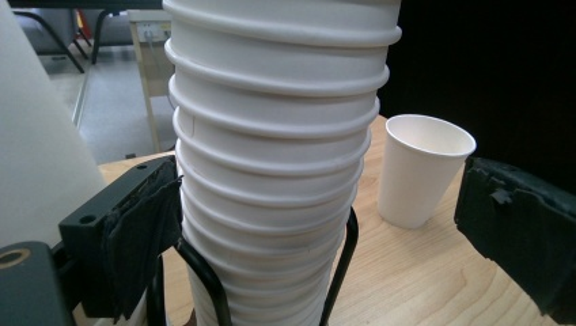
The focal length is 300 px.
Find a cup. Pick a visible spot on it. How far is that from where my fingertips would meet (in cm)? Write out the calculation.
Where the fingertips would meet: pixel (312, 182), depth ≈ 11.4 cm
Cup: pixel (415, 133), depth ≈ 34.2 cm
Forward = object depth - fingertip depth = 34.2 - 11.4 = 22.8 cm
Right of the fingertips ≈ 13.8 cm
Down from the fingertips ≈ -4.2 cm
Distance = √(forward² + right² + down²) = √(22.8² + 13.8² + (-4.2)²) = 27.0 cm
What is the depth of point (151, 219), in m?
0.075
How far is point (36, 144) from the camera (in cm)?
8.0
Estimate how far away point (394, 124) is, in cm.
32.8
